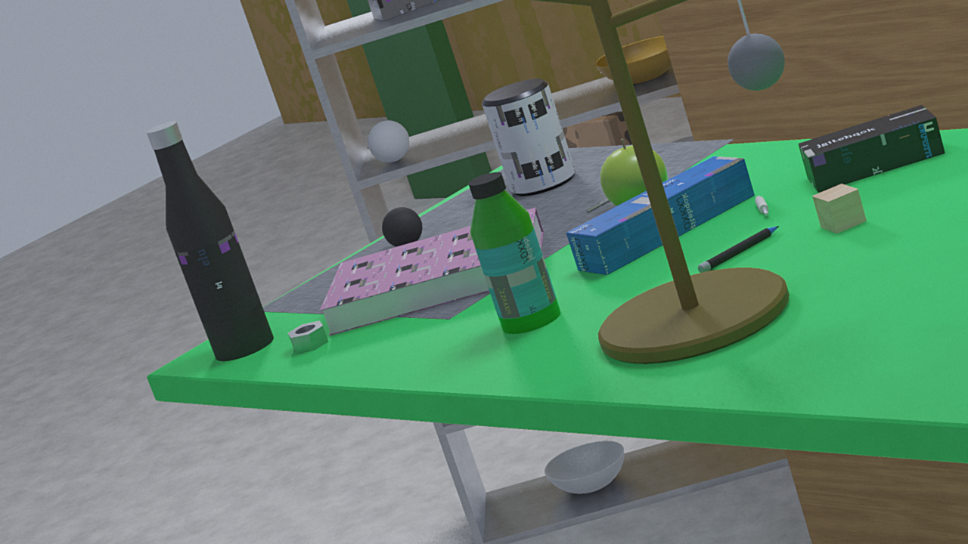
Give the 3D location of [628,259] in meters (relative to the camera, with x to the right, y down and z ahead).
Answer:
(0.131, -0.011, 1.744)

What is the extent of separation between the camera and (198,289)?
1828mm

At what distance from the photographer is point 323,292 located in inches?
77.31

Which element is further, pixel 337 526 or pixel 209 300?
pixel 337 526

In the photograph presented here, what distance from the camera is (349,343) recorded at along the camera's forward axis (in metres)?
1.782

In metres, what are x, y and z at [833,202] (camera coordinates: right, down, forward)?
(0.298, -0.059, 1.639)

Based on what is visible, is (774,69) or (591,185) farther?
(591,185)

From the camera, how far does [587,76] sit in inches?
235.46

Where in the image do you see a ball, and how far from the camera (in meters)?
[756, 62], 1.435 meters

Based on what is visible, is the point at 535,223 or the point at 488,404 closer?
the point at 488,404

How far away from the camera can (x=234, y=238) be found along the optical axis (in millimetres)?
1832

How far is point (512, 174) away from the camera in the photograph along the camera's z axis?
2061 mm

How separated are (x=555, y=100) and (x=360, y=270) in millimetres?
1290

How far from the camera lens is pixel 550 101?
2.047 m

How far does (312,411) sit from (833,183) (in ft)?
1.700

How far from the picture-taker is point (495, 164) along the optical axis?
18.592 feet

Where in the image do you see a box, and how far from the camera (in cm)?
(871, 148), 175.5 cm

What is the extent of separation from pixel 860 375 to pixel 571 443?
7.210 ft

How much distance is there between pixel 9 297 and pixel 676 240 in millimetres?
4775
